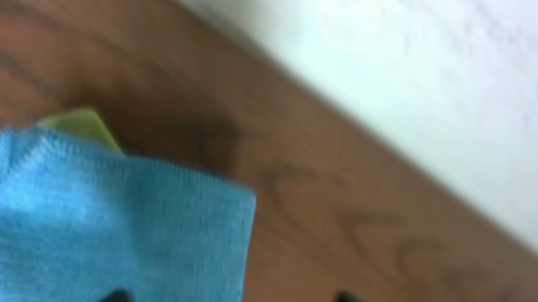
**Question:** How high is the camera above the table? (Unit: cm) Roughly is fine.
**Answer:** It's 29 cm up.

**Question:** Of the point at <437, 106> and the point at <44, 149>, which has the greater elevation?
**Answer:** It's the point at <44, 149>.

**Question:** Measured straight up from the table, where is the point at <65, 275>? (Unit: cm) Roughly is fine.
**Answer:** Its height is 10 cm.

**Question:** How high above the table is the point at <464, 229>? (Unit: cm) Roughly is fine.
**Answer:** Its height is 0 cm.

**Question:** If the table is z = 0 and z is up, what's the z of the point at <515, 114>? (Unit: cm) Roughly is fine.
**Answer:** Its height is 12 cm.

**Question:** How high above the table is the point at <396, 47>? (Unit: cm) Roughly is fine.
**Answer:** It's 9 cm up.

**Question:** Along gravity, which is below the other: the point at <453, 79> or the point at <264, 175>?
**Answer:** The point at <264, 175> is lower.

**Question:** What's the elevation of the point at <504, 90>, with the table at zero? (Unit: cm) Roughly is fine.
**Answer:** It's 12 cm up.

